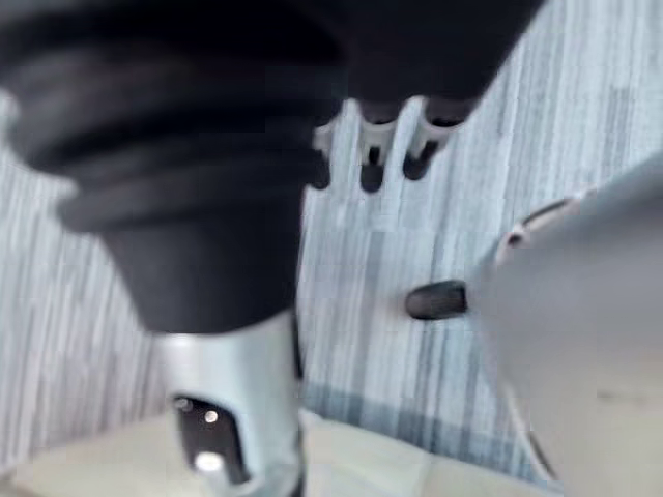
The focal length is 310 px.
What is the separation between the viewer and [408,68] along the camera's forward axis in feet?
0.209

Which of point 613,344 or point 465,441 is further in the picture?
point 465,441

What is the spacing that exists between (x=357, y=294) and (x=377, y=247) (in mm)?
100

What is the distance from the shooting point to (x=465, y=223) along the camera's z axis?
1.812 ft

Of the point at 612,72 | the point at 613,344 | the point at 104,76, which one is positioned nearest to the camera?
the point at 104,76

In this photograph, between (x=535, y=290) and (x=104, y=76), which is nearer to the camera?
(x=104, y=76)

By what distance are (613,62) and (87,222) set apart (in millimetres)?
744

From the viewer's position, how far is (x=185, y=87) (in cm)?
4.0

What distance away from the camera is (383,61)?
61 millimetres

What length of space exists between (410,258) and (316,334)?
0.810 ft

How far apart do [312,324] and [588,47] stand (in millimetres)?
691

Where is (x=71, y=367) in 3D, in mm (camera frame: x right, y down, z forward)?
(-848, 361, 1063)

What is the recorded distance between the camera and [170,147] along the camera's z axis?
43 mm

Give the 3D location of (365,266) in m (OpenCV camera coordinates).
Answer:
(0.086, 0.011, 0.620)

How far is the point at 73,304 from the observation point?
110.7 centimetres

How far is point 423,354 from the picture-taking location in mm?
561

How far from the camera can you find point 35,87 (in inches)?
1.50

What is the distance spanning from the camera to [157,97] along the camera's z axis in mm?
40

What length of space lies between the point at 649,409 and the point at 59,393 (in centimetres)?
147.6

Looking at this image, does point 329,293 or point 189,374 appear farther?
point 329,293

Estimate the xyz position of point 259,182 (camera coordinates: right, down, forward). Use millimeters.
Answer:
(-9, -12, 47)

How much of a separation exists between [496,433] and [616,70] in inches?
24.16

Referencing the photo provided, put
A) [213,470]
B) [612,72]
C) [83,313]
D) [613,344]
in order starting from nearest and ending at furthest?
[213,470], [613,344], [612,72], [83,313]
